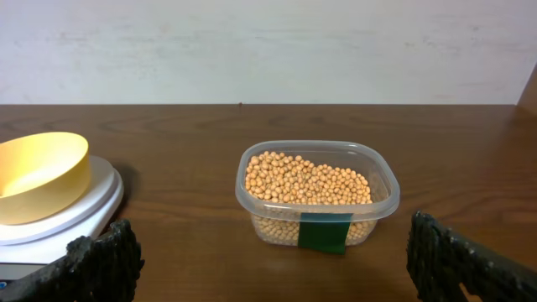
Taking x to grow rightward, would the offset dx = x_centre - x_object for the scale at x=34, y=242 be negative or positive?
positive
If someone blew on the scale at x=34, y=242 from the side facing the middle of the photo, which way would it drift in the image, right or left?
left
